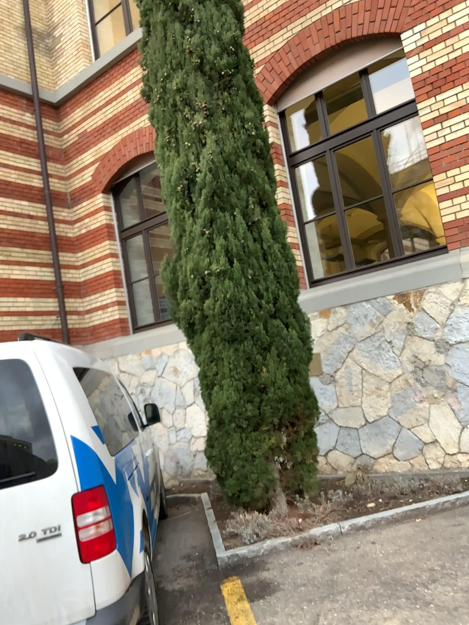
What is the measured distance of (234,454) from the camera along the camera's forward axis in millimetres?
4480

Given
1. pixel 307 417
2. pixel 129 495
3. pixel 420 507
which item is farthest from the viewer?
pixel 307 417

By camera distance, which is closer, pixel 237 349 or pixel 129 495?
pixel 129 495

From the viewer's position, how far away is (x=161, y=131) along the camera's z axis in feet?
16.4

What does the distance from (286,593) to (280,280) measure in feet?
8.05

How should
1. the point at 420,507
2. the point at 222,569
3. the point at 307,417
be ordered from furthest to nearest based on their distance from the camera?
1. the point at 307,417
2. the point at 420,507
3. the point at 222,569

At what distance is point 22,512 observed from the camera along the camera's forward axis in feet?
7.30

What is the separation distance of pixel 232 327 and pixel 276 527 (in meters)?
1.69

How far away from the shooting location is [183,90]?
4.86 meters

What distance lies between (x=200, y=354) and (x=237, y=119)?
7.13ft

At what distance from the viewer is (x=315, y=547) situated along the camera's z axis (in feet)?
12.8

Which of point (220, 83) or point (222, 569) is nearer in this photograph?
point (222, 569)

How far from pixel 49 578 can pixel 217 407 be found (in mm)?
2509

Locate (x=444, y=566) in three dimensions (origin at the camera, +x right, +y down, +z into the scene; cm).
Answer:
(132, 163, 327)

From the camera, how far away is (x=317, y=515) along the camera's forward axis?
4.41m

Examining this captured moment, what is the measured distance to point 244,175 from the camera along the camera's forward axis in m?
4.73

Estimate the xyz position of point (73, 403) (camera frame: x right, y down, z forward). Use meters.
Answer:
(-0.78, 0.47, 2.54)

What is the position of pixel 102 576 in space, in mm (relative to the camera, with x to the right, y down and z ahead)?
(-578, 1195, 2312)

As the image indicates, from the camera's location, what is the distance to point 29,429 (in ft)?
7.70

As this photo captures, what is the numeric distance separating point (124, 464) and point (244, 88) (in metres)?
3.55

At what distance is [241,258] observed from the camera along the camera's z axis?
454 cm

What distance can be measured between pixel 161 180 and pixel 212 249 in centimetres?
93

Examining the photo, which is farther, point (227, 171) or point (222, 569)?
point (227, 171)
